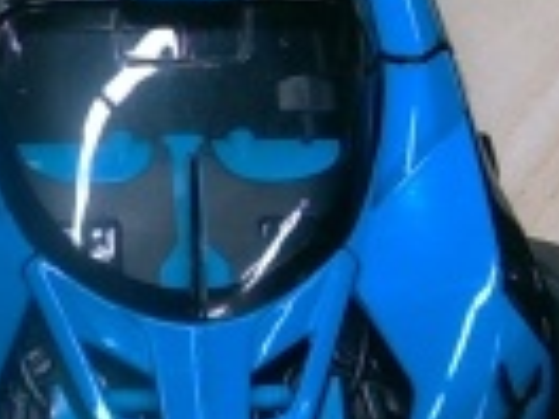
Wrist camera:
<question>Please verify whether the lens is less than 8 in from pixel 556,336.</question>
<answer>yep</answer>
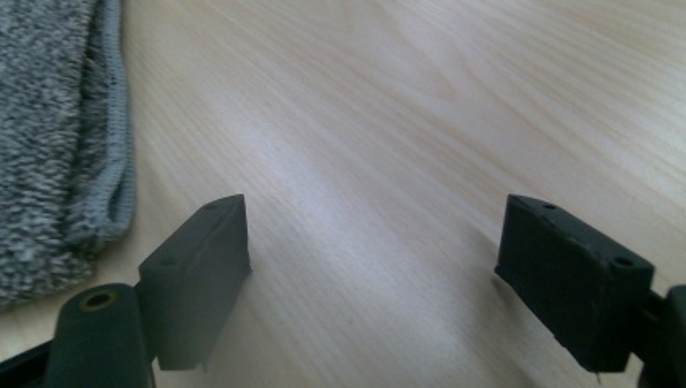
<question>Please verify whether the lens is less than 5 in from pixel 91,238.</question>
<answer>yep</answer>
